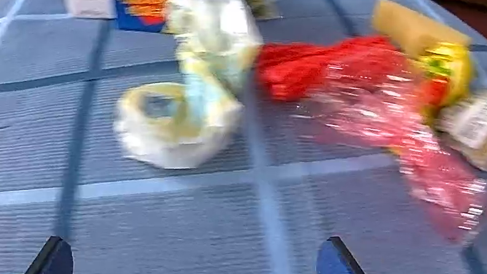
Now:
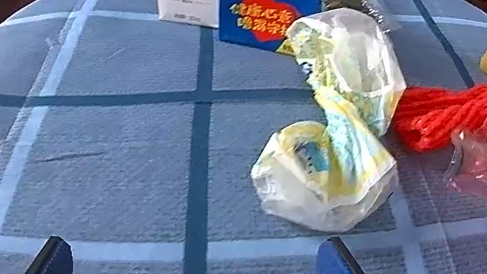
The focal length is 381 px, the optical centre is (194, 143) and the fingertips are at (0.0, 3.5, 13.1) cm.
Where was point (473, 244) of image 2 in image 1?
[337, 181]
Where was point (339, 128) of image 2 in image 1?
[193, 84]
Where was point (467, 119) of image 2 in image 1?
[327, 67]
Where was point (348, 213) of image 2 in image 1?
[194, 152]
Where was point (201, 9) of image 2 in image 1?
[101, 4]
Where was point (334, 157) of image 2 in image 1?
[184, 107]
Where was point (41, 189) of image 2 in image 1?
out of view
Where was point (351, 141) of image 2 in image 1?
[202, 93]
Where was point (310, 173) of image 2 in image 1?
[154, 119]
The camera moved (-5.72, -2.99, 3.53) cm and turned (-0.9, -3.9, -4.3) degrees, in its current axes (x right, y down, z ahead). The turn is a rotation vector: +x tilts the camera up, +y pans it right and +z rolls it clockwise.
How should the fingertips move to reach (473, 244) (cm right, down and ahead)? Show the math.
Match in image 1: (337, 181)
Lens distortion: too large to triangulate
Estimated depth ≈ 15.7 cm
Right of the camera ≈ 14.9 cm
Down from the camera ≈ 5.3 cm
From the fingertips = (right, down, depth) − fingertips = (14.9, 5.3, 15.7) − (0.0, 3.5, 13.1) = (14.9, 1.8, 2.6) cm
Between the fingers? no
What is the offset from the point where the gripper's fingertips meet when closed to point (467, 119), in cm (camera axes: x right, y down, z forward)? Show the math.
Match in image 1: (327, 67)
Lens distortion: too large to triangulate
Estimated depth ≈ 18.1 cm
Right of the camera ≈ 16.0 cm
Down from the camera ≈ -1.4 cm
From the fingertips = (right, down, depth) − fingertips = (16.0, -1.4, 18.1) − (0.0, 3.5, 13.1) = (16.0, -4.9, 5.0) cm
Between the fingers? no
